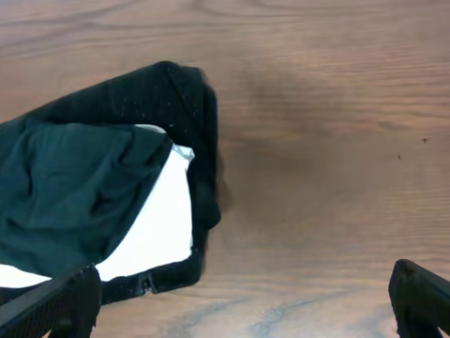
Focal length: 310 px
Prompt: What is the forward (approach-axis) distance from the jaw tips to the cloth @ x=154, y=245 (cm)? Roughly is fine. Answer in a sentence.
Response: Counting only the direction the gripper points, the cloth @ x=154, y=245 is ahead of the jaw tips by 15cm.

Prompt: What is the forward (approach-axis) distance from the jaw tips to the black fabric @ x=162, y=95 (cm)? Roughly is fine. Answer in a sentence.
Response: Counting only the direction the gripper points, the black fabric @ x=162, y=95 is ahead of the jaw tips by 29cm.

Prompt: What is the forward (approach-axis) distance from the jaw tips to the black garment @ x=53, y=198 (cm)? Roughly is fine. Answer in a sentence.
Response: Counting only the direction the gripper points, the black garment @ x=53, y=198 is ahead of the jaw tips by 14cm.

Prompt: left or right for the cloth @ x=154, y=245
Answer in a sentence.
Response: To line up with the cloth @ x=154, y=245, the gripper must shift left.

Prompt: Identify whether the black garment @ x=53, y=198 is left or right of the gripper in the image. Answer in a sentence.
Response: To center on the black garment @ x=53, y=198, the arm must translate left.

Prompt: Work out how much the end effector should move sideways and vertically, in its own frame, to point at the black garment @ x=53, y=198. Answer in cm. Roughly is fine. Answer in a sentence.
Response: The sideways and vertical offset from the gripper's axis to the black garment @ x=53, y=198 is 15cm to the left and 6cm down.

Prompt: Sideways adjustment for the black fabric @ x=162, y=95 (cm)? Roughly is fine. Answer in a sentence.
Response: Measured left/right from the fingertips, the black fabric @ x=162, y=95 sits 9cm to the left.

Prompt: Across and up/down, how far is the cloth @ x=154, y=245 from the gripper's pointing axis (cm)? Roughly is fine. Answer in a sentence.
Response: To line the gripper up with the cloth @ x=154, y=245 in its own frame, it should move 8cm to the left and 11cm down.

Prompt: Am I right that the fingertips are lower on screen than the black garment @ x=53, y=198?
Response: Yes.

